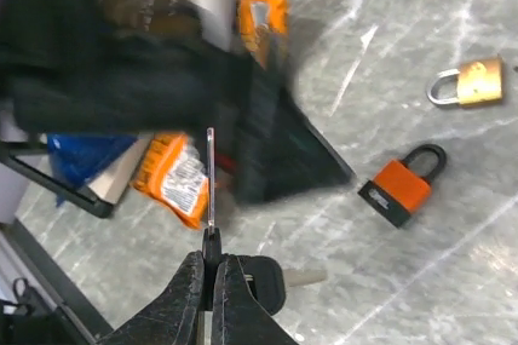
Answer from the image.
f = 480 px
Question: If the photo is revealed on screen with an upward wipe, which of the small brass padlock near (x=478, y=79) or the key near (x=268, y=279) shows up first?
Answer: the key

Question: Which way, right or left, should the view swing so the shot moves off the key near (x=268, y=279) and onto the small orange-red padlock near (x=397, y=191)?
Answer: right

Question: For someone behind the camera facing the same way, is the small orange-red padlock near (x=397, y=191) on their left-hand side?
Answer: no

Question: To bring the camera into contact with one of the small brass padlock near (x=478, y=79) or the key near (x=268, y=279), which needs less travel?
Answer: the key

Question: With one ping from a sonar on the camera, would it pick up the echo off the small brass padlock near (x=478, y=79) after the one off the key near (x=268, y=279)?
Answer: yes

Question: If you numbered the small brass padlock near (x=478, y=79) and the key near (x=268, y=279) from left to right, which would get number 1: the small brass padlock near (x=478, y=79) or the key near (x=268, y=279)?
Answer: the key

